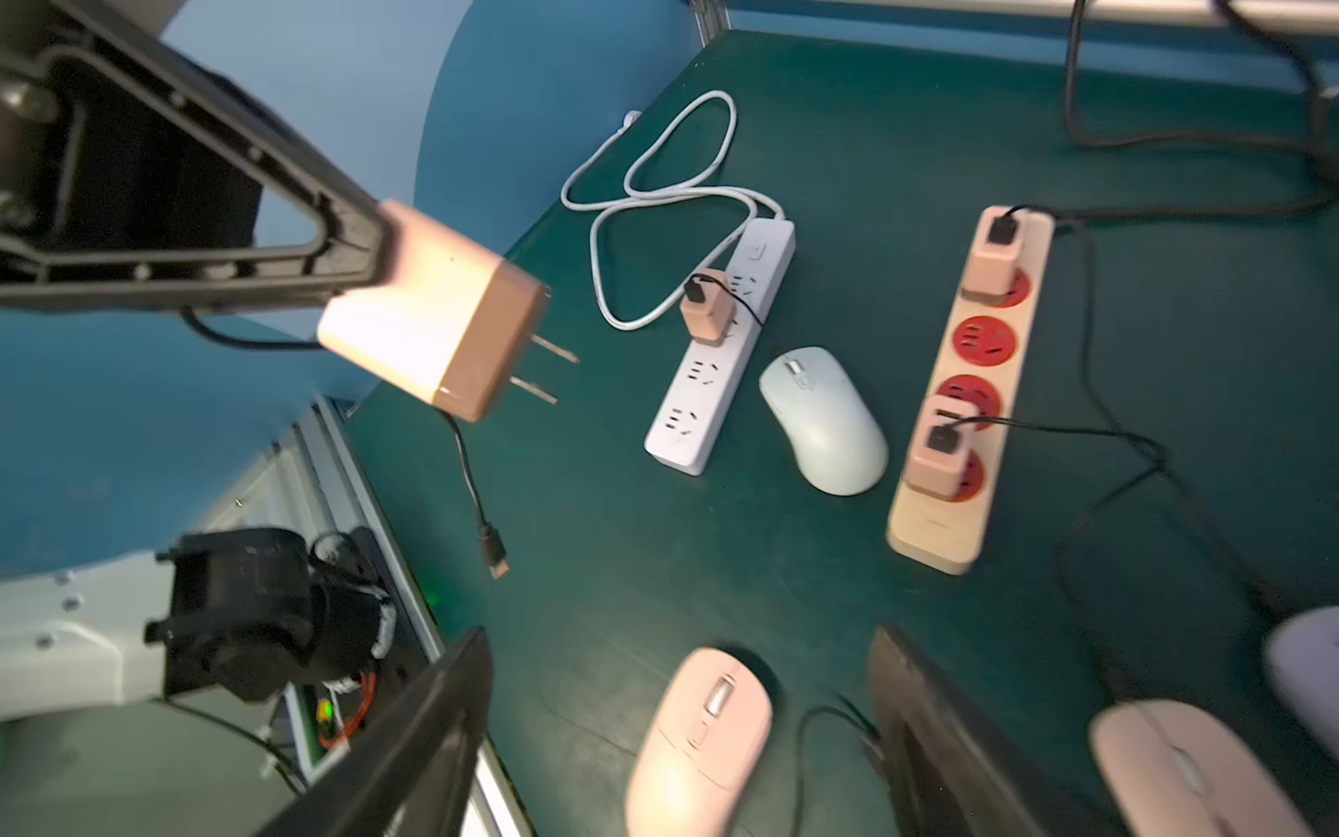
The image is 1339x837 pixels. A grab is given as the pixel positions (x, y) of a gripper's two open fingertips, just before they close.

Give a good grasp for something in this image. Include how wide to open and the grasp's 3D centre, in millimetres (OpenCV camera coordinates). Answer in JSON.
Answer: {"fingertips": [[923, 356], [1033, 379]], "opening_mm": 69, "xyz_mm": [220, -21, 337]}

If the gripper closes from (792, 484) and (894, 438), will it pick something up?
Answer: No

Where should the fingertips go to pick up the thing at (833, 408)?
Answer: [[771, 443], [870, 399]]

